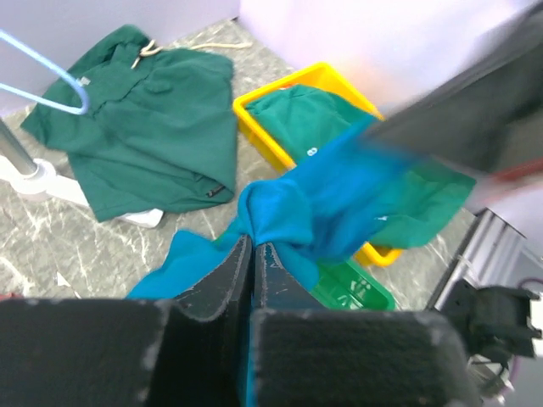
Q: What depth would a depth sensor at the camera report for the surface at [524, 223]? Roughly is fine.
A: 26 inches
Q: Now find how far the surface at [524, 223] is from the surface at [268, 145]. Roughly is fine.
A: 21 inches
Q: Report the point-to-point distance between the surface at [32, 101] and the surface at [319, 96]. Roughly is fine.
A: 20 inches
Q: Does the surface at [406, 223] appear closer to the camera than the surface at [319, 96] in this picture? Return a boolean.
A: true
